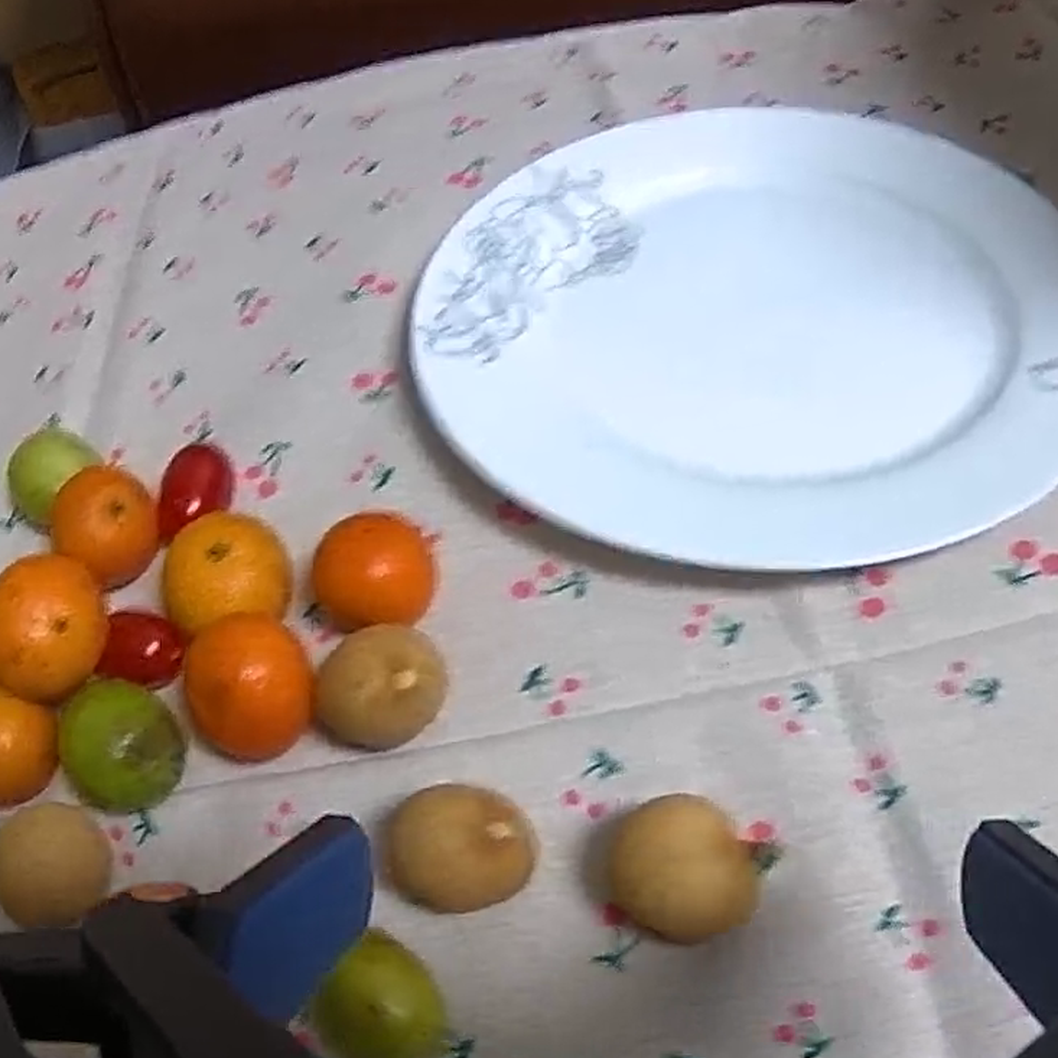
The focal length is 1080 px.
Q1. The brown fruit at [381, 681]: which way does the white plate at [751, 337] have to move to get there, right or left?
A1. Left

Q2. With an aperture of 0.5 inches, is the gripper too narrow for the brown fruit at [381, 681]?
A2. Yep

Q3. The direction from the white plate at [751, 337] to the brown fruit at [381, 681] in the image: down or up?
A3. Down

